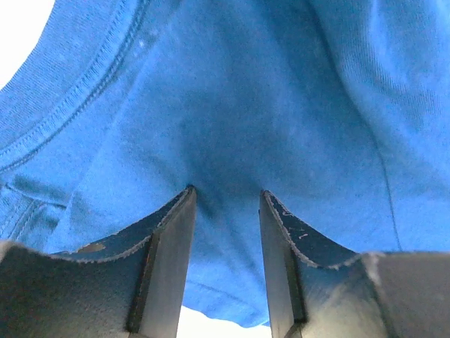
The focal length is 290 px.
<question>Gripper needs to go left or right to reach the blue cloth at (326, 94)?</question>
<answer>right</answer>
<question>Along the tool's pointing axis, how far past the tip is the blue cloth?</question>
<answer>0.024 m</answer>
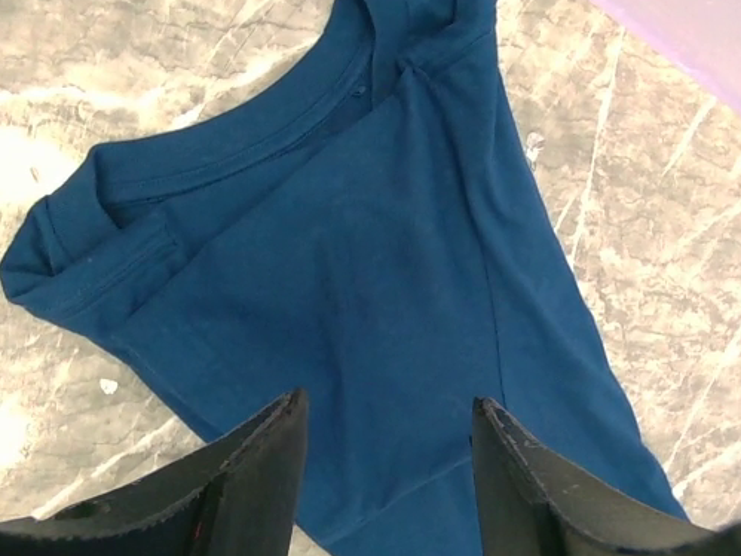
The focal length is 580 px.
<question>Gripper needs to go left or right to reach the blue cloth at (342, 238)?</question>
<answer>left</answer>
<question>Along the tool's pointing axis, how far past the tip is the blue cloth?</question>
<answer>0.138 m</answer>
